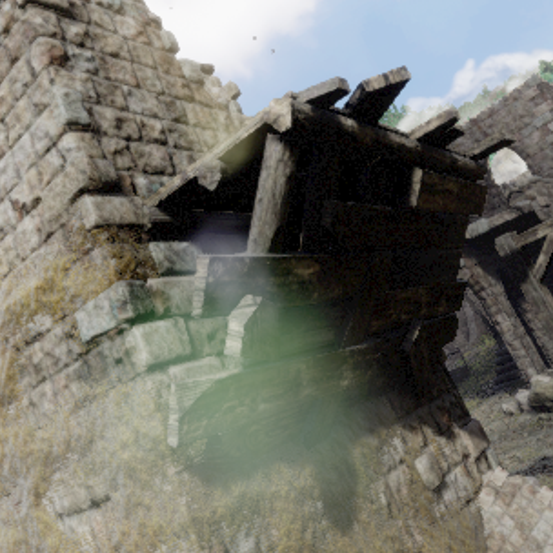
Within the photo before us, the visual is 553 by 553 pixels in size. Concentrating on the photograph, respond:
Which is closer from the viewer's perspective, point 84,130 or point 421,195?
point 84,130

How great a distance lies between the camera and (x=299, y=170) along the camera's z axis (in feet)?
21.0

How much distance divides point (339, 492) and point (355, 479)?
0.36 metres

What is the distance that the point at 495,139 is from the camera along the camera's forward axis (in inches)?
322

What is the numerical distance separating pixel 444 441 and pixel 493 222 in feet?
49.7

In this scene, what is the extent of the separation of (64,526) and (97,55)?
491 cm

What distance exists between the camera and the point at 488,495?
8.52m

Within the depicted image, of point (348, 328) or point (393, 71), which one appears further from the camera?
point (348, 328)

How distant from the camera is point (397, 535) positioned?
22.0ft

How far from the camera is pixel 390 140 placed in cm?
616

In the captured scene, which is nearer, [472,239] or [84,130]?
[84,130]

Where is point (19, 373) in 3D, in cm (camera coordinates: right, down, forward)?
(-270, 98, 604)

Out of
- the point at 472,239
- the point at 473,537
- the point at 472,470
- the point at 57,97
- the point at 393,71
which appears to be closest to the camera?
the point at 393,71

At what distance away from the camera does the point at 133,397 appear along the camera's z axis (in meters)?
5.01

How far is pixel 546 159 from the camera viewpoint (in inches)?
998

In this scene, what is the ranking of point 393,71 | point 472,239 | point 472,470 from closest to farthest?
point 393,71 < point 472,470 < point 472,239

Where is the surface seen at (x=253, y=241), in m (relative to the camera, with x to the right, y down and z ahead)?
(-0.21, -0.33, 5.04)

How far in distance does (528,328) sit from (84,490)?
24.6 metres

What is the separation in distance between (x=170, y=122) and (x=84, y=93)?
123cm

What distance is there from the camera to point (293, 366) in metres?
5.64

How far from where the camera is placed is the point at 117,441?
5155 millimetres

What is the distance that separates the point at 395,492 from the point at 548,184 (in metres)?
19.1

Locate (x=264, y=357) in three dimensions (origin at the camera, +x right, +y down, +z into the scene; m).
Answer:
(-0.12, 0.63, 4.91)
